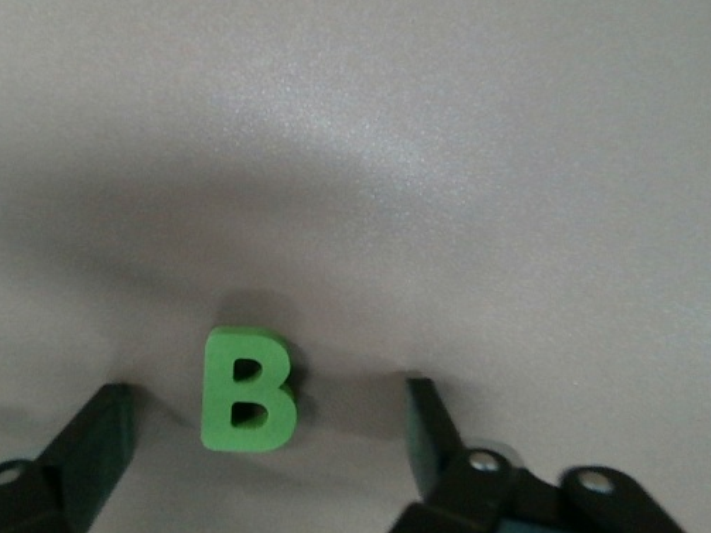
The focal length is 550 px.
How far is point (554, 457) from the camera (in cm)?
15.2
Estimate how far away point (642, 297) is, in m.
0.15
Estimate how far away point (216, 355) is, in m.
0.14
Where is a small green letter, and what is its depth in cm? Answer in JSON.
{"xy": [248, 396], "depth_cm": 13.9}
